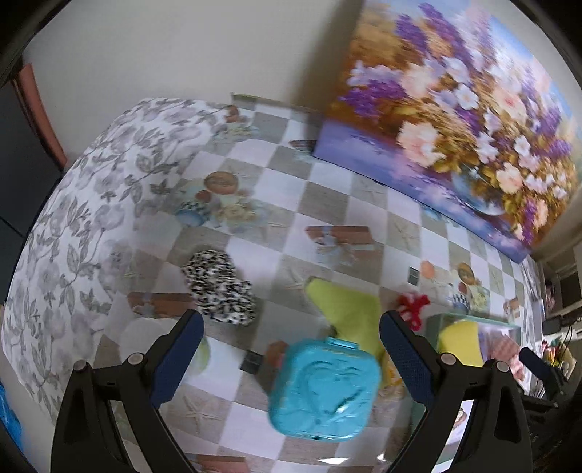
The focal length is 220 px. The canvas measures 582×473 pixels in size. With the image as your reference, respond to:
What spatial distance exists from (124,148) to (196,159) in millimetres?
175

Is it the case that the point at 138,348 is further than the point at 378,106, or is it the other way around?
the point at 378,106

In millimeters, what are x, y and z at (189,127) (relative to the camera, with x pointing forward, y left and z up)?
(345, 190, 231)

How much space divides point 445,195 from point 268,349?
0.374 meters

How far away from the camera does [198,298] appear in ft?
0.696

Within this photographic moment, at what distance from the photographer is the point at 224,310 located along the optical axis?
8.20 inches

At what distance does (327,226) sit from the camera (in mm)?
297

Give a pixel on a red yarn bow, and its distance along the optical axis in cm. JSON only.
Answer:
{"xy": [413, 306], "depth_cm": 24.5}

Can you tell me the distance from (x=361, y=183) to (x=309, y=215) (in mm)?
114

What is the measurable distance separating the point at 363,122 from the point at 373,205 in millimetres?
129

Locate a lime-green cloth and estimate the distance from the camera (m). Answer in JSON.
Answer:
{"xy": [347, 309], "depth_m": 0.250}

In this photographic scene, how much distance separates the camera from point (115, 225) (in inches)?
9.82

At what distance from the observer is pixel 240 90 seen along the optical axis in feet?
1.187

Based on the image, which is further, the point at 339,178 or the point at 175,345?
the point at 339,178

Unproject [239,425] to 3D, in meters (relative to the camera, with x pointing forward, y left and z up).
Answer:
(0.182, 0.055, -0.192)

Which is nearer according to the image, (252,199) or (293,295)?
(293,295)

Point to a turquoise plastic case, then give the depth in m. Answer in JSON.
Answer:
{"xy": [324, 391], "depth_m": 0.137}

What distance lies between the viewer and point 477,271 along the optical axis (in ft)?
1.013

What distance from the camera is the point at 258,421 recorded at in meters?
0.188

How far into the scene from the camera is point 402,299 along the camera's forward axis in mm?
253
